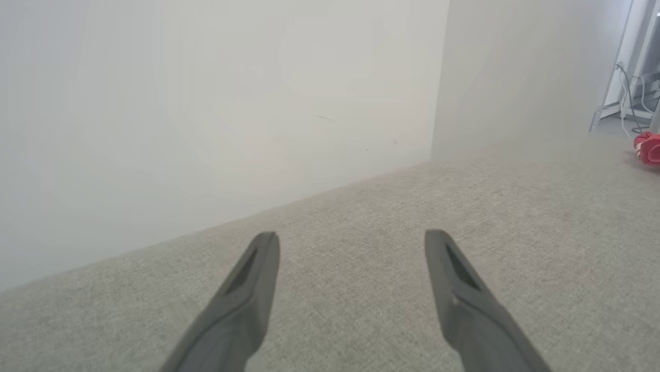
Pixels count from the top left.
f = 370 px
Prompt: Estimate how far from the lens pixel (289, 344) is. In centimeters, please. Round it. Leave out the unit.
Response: 17

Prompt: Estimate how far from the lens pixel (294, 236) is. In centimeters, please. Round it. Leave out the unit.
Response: 25

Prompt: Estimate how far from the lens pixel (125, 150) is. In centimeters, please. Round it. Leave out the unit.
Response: 40

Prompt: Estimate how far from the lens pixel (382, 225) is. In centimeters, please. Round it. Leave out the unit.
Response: 26

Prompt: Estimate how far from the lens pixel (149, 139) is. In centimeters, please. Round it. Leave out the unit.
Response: 41

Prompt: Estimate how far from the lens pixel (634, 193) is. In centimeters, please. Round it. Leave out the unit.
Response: 29

